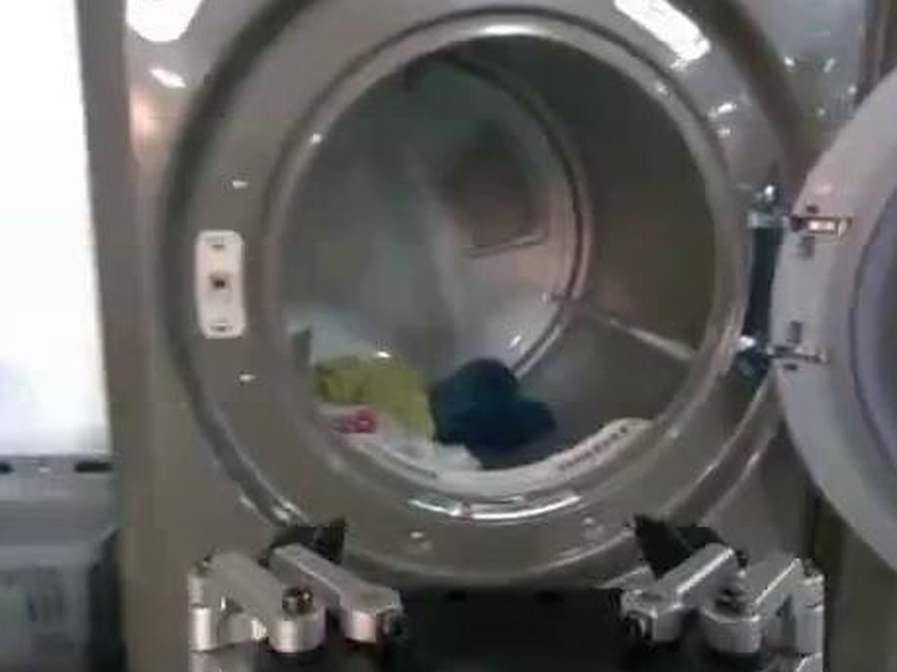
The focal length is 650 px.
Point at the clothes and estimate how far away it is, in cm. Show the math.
Position in the image: (416, 404)
Opposite edges: (318, 365), (428, 401)
Size in the image = sqrt((428 - 318)**2 + (401 - 365)**2) = 116 px
True size ~ 3.3 cm
Depth = focal length * true size / size in the image = 650 * 3.3 / 116 = 18.5 cm
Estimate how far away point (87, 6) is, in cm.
7.6
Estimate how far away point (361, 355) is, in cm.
19.3
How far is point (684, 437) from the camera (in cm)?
10.6
